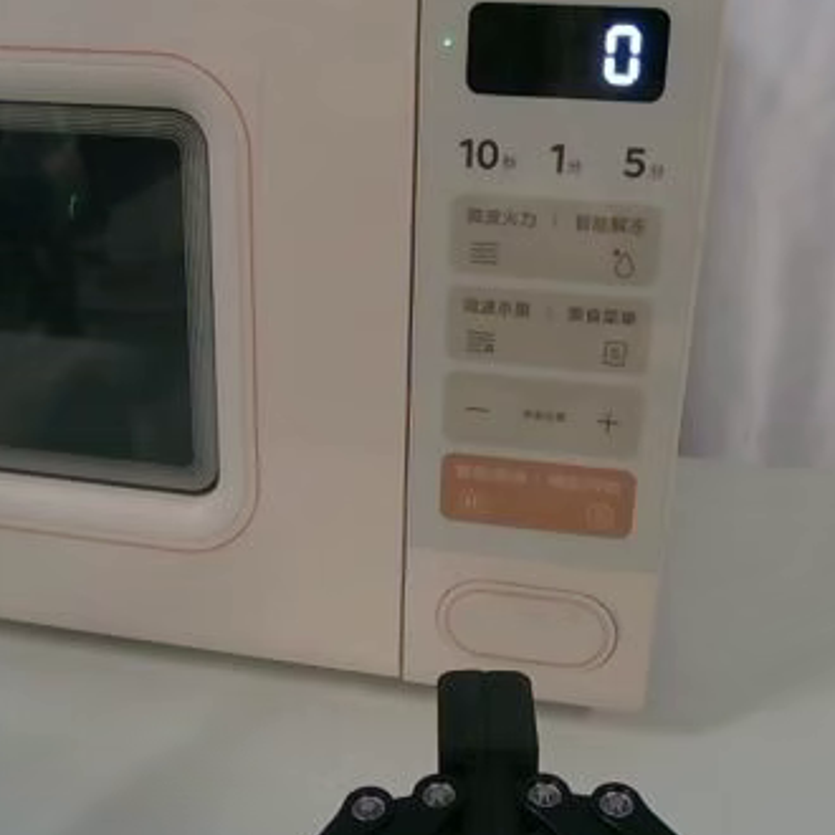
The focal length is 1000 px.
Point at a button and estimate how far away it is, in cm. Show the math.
Location: (512, 623)
Edge pixels: (438, 612), (616, 637)
Span in pixels = sqrt((616 - 438)**2 + (637 - 612)**2) = 180 px
Actual span ~ 5.7 cm
Distance from the camera = focal length * actual span / span in pixels = 1000 * 5.7 / 180 = 31.7 cm
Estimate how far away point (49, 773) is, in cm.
30.4
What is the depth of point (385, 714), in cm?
33.5
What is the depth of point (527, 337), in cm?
28.9
